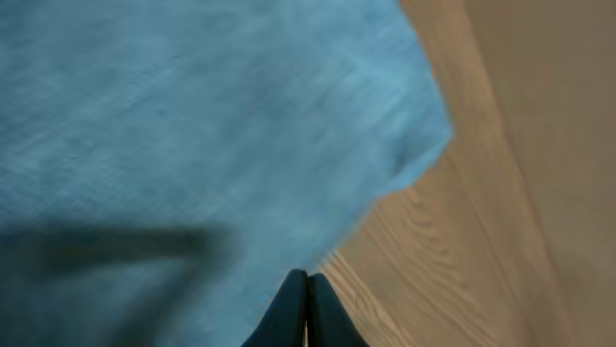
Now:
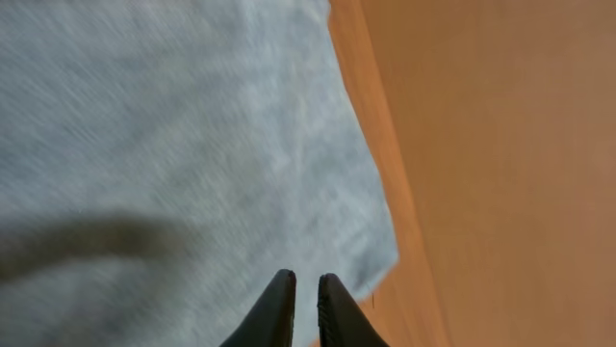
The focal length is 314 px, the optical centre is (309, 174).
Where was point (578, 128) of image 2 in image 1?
out of view
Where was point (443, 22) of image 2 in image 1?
out of view
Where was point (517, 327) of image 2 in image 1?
out of view
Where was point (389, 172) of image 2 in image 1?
[456, 58]
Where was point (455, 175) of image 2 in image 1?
[553, 48]
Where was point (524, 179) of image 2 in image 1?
out of view
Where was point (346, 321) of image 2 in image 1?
on the gripper
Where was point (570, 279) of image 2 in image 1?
out of view
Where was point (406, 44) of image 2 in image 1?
out of view
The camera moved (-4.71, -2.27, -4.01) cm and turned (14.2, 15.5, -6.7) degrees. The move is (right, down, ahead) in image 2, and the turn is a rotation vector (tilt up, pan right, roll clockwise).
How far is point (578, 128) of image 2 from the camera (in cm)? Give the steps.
Same point in image 1: out of view, so can't triangulate
Estimated depth ≈ 42.1 cm
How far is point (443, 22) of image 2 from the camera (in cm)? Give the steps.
Same point in image 1: out of view, so can't triangulate
Estimated depth ≈ 43.3 cm
